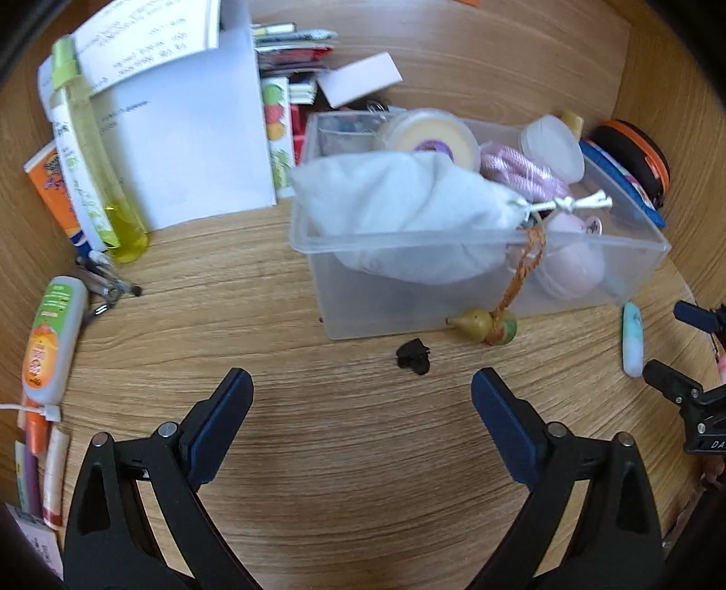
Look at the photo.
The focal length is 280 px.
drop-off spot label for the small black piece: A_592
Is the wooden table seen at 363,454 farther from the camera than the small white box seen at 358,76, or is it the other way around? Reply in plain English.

It would be the small white box.

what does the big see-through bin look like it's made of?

it looks like clear plastic.

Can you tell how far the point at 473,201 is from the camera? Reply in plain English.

Depth: 9.1cm.

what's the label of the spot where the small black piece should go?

it should go to A_592.

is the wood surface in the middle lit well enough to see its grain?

yes, it's bright enough that the grain shows clearly.

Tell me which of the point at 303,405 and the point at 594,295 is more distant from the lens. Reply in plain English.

The point at 594,295 is farther.

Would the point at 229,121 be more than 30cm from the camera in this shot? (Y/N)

N

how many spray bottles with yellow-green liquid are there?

there's just one, on the left side.

